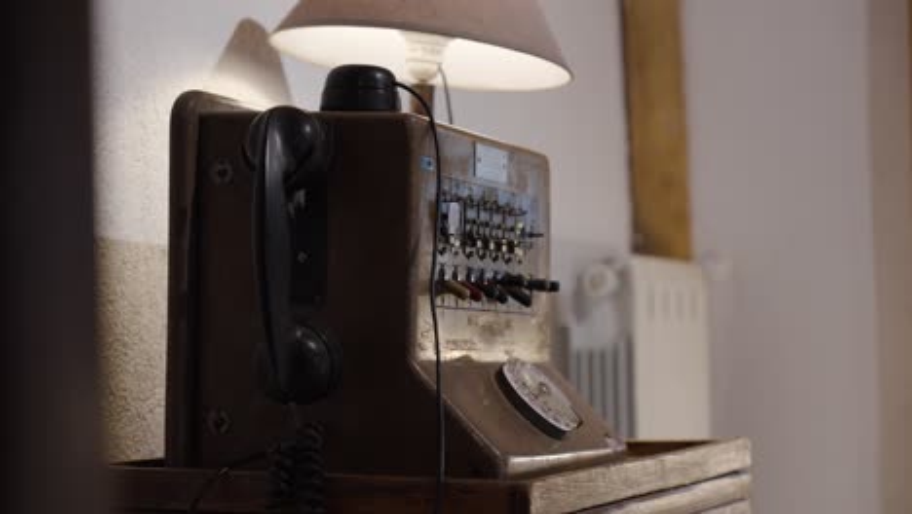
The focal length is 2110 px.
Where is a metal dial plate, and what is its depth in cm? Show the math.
Position in the image: (538, 398)
Edges: (503, 365), (570, 431)
Apparent size = √((570 − 503)² + (431 − 365)²) = 94 px
Real size ≈ 7.6 cm
Depth = focal length × real size ÷ apparent size = 2110 × 7.6 ÷ 94 = 170.6 cm
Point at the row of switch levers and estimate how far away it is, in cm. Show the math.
Position in the image: (494, 287)
Edges: (437, 285), (558, 289)
Apparent size = √((558 − 437)² + (289 − 285)²) = 121 px
Real size ≈ 10.0 cm
Depth = focal length × real size ÷ apparent size = 2110 × 10.0 ÷ 121 = 174.4 cm
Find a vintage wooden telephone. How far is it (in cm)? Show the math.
Position in the image: (361, 289)
Edges: (174, 164), (618, 452)
Apparent size = √((618 − 174)² + (452 − 164)²) = 529 px
Real size ≈ 40.5 cm
Depth = focal length × real size ÷ apparent size = 2110 × 40.5 ÷ 529 = 161.5 cm
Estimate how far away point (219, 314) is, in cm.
163.8
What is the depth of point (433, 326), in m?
1.622
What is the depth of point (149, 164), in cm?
192.5
